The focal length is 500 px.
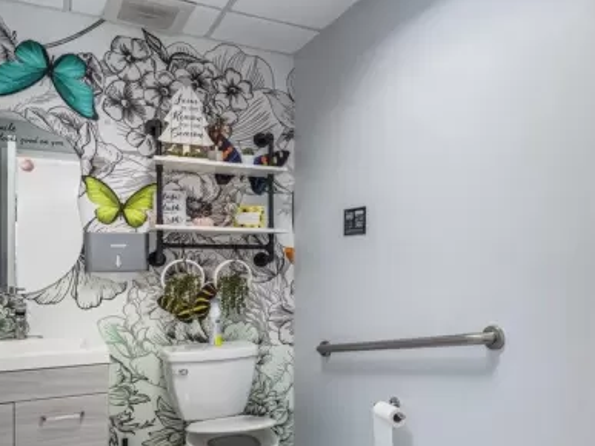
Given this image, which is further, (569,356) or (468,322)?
(468,322)

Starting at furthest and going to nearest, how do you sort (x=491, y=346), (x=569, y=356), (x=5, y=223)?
(x=5, y=223), (x=491, y=346), (x=569, y=356)

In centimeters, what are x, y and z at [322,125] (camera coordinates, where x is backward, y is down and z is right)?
(-259, -48, 13)

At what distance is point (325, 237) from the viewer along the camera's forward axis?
2528mm

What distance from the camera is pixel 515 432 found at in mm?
1415

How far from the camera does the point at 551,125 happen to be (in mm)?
1379

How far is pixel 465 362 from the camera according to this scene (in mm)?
1616

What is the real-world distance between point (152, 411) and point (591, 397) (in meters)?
2.03

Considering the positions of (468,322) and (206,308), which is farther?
(206,308)

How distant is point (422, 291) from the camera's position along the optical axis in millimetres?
1839

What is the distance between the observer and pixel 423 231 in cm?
185

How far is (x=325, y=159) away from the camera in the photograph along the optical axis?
100 inches

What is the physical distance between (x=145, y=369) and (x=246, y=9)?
1.79 meters

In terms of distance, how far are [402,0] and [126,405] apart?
7.25 ft

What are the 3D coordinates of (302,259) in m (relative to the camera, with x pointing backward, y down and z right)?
(-2.76, 0.21, 0.03)

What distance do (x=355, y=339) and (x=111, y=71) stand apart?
5.69ft

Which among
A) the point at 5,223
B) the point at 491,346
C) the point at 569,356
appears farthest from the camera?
the point at 5,223

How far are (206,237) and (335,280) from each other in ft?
2.41

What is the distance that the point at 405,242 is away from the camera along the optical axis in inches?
76.8

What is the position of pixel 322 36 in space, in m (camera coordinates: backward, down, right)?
(-2.63, -0.94, 0.14)

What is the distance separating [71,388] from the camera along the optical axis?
6.30 feet

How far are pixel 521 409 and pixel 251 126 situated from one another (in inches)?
78.5

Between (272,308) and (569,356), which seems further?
(272,308)
